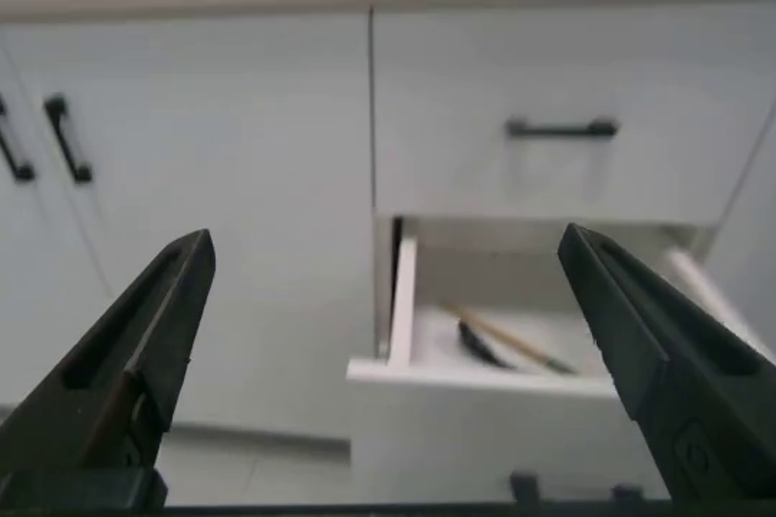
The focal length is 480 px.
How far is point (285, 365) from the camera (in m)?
0.728
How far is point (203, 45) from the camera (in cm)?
48.2
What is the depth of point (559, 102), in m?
0.472
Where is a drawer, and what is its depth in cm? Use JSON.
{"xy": [670, 69], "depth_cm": 44.3}
